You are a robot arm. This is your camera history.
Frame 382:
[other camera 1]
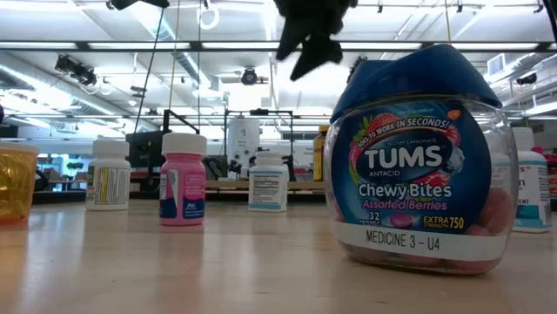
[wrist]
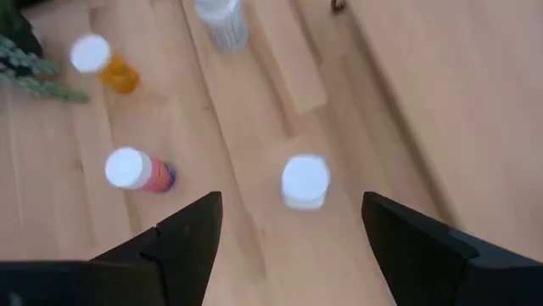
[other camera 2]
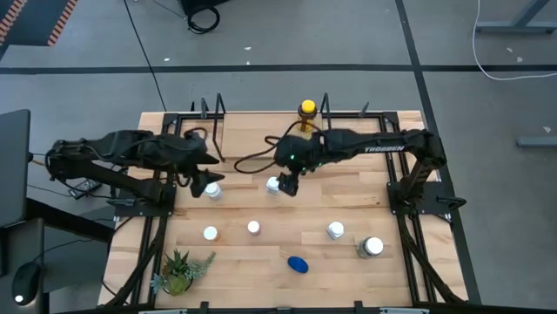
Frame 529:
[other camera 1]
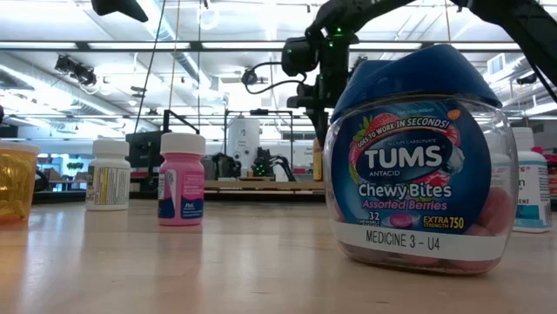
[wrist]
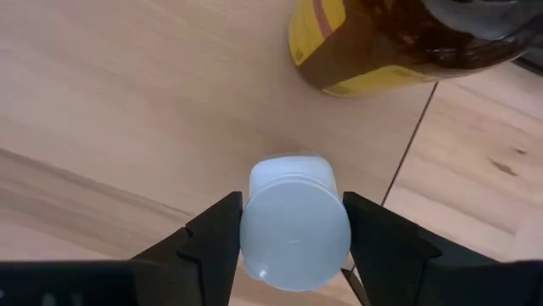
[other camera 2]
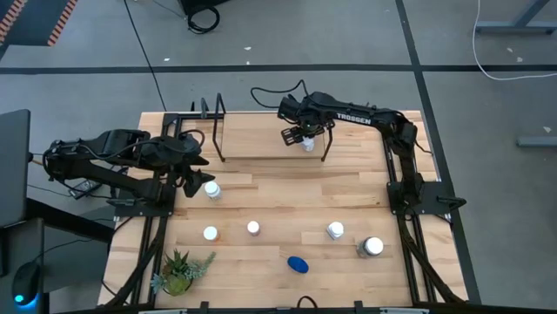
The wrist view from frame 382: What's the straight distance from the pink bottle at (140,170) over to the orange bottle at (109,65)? 14.5 cm
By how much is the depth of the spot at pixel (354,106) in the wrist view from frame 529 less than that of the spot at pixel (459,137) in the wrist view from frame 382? 8.4 cm
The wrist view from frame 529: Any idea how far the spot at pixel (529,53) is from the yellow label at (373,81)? 20.8 cm
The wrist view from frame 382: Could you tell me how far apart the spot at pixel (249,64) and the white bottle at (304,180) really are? 19.5 cm
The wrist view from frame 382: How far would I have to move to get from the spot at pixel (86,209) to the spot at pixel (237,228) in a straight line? 19.3 cm
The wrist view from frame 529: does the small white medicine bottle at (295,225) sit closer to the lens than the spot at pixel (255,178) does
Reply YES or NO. YES
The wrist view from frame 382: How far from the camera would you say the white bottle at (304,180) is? 23.2 cm
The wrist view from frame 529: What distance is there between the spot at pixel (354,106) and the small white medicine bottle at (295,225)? 11.2 cm
